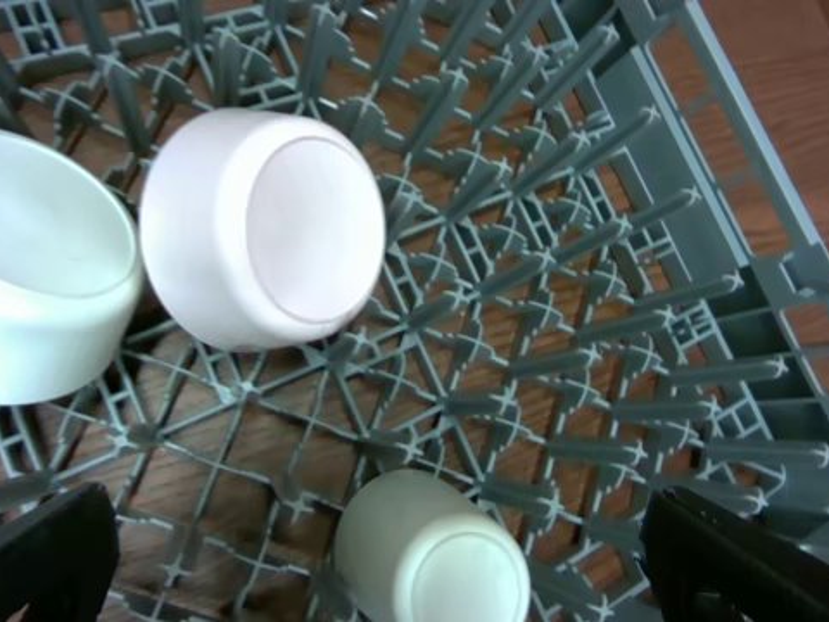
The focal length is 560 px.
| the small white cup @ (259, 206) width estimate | 11.0 centimetres |
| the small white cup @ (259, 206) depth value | 22.5 centimetres |
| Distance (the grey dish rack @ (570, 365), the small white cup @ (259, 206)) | 17.6 centimetres |
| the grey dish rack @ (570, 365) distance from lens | 29.1 centimetres |
